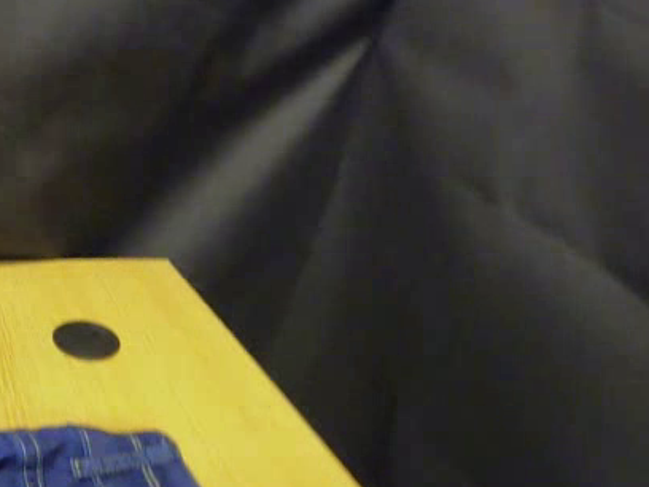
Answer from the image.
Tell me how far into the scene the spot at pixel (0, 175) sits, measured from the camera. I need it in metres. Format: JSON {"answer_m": 0.42}
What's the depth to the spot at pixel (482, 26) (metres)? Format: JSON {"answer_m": 0.63}
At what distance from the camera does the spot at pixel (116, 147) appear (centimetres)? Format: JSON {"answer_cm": 50}
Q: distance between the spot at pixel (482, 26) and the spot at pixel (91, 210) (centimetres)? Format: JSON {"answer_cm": 59}
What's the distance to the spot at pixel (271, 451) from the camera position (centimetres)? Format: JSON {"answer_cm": 36}
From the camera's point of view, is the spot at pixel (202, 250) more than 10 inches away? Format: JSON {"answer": true}
